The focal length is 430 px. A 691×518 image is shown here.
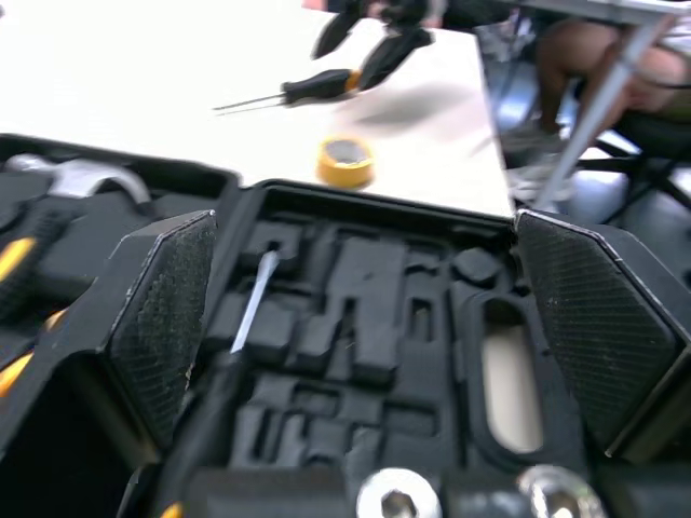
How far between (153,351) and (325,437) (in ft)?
0.465

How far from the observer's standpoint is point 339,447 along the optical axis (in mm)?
187

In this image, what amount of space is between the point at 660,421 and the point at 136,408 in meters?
0.076

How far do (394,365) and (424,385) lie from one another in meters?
0.024

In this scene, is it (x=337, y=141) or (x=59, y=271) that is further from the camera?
(x=337, y=141)

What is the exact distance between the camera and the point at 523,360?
0.234 metres

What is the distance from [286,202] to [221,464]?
0.548ft

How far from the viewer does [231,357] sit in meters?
0.201

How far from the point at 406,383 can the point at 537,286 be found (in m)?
0.141

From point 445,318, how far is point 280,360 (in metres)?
0.101

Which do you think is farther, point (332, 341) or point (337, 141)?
point (337, 141)

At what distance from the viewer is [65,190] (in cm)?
25.5

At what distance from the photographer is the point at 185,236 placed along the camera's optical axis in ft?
0.265

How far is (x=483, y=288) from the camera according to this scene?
0.261 metres

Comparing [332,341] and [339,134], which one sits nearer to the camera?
[332,341]

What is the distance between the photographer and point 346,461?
0.600 ft

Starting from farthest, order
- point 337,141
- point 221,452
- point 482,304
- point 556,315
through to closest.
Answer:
point 337,141, point 482,304, point 221,452, point 556,315

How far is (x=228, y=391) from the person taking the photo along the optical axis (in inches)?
7.67

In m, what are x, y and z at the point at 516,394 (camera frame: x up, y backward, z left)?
(-0.072, -0.223, -0.091)

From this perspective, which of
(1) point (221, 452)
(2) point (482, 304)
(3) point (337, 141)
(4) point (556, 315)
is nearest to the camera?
(4) point (556, 315)

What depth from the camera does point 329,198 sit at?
282mm

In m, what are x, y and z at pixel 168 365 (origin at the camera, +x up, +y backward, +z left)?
(-0.018, -0.071, 0.029)

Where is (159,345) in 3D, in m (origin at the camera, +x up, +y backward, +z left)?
(-0.014, -0.067, 0.030)
